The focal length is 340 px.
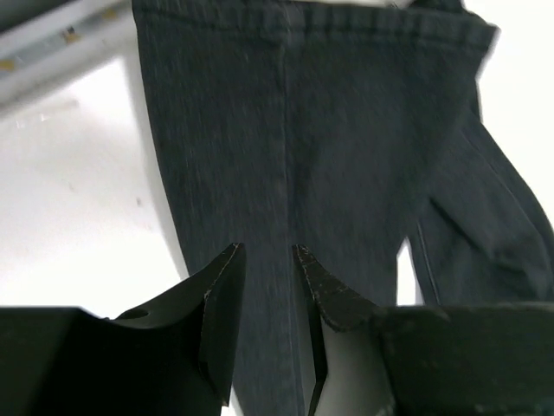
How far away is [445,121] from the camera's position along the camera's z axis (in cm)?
22.4

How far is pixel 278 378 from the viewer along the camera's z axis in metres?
0.251

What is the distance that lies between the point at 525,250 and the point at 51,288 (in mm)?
371

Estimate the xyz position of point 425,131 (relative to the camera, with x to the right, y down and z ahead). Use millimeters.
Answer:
(99, -55, 228)

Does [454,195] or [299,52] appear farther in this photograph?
[454,195]

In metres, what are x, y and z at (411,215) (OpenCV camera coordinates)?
(0.101, 0.002, 0.258)

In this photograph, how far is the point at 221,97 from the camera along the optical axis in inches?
7.86

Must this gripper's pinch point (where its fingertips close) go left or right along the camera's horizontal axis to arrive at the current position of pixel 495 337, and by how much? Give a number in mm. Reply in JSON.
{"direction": "right", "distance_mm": 26}

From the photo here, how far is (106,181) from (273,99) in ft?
0.369

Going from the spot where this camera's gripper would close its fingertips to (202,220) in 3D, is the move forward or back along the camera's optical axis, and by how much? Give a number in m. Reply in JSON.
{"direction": "forward", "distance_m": 0.064}

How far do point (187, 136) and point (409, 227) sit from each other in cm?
17.6

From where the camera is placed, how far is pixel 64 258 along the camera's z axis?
0.661 ft

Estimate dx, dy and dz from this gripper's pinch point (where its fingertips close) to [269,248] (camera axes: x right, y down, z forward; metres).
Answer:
(-0.001, 0.007, 0.076)

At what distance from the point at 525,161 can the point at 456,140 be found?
118mm

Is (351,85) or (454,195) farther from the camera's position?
(454,195)

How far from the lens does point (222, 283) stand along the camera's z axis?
9.8 centimetres

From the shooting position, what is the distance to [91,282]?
20.9cm

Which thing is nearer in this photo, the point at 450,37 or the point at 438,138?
the point at 450,37

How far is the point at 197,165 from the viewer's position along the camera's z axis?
204 mm

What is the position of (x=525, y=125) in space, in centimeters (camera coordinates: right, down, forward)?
(22.1, -7.9, 30.0)

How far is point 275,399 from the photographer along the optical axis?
25.5 cm

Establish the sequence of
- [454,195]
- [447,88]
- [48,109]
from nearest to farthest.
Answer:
[48,109], [447,88], [454,195]

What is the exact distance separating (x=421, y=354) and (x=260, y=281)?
20.3 centimetres

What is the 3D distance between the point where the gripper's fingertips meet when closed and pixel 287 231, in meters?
0.079

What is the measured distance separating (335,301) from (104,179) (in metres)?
0.171

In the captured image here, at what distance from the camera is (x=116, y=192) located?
20.3 centimetres

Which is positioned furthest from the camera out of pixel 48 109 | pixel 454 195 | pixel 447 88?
pixel 454 195
